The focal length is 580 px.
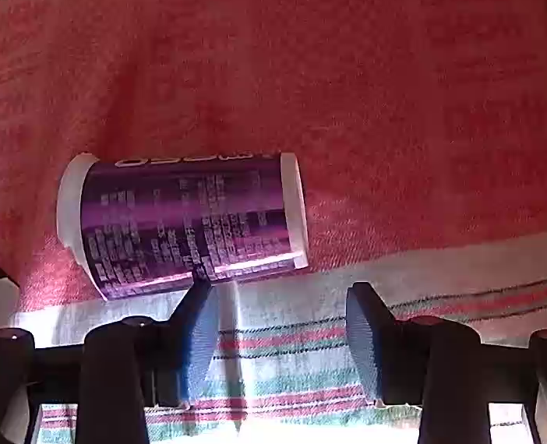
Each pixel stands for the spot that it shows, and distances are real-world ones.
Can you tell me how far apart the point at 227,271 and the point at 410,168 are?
7.1 centimetres

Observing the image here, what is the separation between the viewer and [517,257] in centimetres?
17.7

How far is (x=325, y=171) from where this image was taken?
0.648ft

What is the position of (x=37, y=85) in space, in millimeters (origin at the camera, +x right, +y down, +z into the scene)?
(-106, -59, 241)

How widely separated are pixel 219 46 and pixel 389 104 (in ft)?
0.236

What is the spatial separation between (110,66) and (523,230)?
174 mm

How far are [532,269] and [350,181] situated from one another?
0.068 metres

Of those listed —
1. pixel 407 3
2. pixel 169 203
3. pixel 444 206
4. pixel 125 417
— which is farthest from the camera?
pixel 407 3

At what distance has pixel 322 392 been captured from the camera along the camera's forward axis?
0.181m

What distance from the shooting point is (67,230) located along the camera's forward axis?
0.543 ft

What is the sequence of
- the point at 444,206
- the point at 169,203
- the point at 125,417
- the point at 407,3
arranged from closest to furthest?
the point at 125,417
the point at 169,203
the point at 444,206
the point at 407,3

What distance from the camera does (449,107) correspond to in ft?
0.636

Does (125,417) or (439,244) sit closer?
(125,417)

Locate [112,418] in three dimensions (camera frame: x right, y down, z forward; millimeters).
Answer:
(-20, 26, 70)

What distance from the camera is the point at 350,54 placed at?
0.683ft

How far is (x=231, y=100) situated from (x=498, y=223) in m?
0.106

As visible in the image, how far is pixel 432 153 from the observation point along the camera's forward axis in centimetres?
19.1

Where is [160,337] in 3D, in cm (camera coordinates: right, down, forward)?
(-2.0, 2.1, 10.3)

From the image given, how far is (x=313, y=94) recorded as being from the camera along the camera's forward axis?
20.7cm

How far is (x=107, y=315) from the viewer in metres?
0.201

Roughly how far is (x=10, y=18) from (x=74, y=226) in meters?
0.160

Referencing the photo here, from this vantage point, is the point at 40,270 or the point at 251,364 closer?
the point at 251,364

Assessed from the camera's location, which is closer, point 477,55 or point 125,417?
point 125,417
